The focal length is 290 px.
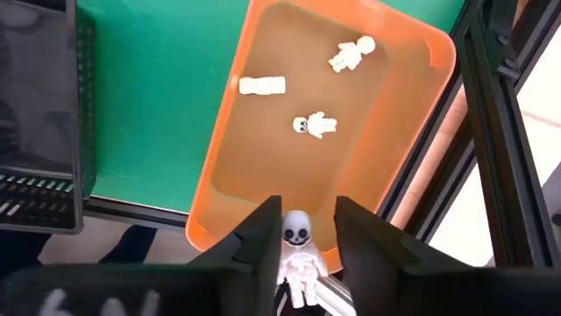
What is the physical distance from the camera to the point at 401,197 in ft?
0.883

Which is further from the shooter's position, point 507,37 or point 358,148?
point 358,148

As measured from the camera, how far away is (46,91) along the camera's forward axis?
0.682 ft

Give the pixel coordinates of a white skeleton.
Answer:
(296, 250)

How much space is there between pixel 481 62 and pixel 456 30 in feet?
0.171

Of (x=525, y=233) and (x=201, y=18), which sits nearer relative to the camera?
(x=525, y=233)

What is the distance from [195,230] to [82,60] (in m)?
0.128

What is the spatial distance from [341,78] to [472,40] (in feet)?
0.313

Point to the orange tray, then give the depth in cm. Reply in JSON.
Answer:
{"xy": [412, 96], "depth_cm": 19.9}

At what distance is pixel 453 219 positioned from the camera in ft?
0.969

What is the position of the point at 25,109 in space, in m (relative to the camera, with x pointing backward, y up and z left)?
(-0.210, 0.037, 0.190)

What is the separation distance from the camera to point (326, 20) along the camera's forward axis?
0.212 metres

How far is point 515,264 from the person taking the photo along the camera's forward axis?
0.424ft

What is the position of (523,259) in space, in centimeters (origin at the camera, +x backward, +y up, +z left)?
(-12.7, -4.5, -11.0)

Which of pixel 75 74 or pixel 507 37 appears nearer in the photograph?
pixel 75 74

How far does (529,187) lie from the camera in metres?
0.141

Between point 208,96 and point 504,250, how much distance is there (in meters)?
0.208

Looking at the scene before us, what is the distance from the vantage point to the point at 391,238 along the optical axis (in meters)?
0.070

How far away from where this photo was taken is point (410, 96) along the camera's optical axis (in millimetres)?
202
